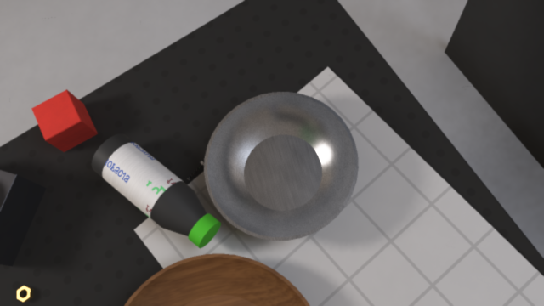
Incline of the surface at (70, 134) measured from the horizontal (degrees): 90
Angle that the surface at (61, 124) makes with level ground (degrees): 1
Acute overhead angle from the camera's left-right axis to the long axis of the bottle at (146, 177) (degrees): 39
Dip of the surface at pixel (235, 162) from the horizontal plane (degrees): 37
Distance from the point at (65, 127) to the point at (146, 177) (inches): 4.1
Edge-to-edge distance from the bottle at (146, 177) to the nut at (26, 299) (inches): 4.9
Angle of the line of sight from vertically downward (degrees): 18
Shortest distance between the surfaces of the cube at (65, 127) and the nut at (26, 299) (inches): 5.4
